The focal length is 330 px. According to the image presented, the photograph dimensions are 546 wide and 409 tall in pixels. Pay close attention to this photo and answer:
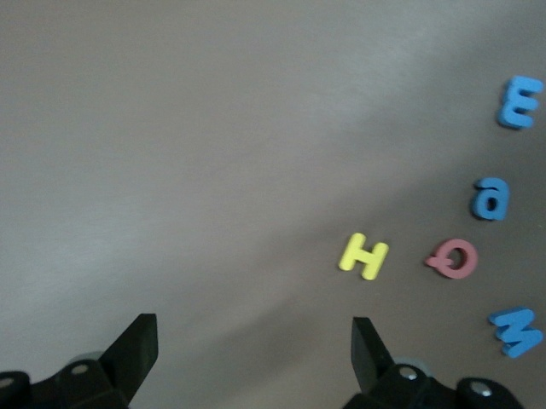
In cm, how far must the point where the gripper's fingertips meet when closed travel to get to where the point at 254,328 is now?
11.7

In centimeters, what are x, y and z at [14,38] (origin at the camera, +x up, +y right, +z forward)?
(13.3, -20.4, 25.8)

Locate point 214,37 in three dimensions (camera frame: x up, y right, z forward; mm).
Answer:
(134, -48, 258)

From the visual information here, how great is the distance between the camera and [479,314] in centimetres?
27.5

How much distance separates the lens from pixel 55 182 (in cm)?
26.5

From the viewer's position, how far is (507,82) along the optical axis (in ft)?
0.860

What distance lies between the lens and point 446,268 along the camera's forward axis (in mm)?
265

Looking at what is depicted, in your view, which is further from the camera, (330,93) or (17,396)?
(330,93)

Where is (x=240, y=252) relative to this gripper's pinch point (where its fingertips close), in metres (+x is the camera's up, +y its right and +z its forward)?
(0.026, -0.019, 0.106)

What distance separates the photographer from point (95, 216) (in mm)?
267

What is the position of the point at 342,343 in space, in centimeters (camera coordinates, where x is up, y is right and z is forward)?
(-11.4, 5.6, 27.6)

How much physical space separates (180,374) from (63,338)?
102 mm

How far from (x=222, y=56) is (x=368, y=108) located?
123mm

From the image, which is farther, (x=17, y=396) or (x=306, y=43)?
(x=306, y=43)

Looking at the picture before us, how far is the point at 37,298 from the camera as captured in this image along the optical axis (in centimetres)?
27.2

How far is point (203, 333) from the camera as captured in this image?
0.900 feet

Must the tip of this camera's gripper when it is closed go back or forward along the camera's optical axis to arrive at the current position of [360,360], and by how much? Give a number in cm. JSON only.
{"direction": "back", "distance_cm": 3.0}

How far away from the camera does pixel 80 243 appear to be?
0.881 ft

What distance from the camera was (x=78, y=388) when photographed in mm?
100

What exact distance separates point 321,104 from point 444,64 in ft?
0.338

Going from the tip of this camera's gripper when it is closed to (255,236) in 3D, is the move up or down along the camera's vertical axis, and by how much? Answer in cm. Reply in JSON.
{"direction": "up", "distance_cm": 3.9}

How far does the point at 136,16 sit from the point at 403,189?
253mm

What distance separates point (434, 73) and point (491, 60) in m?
0.047

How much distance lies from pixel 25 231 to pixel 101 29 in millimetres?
174
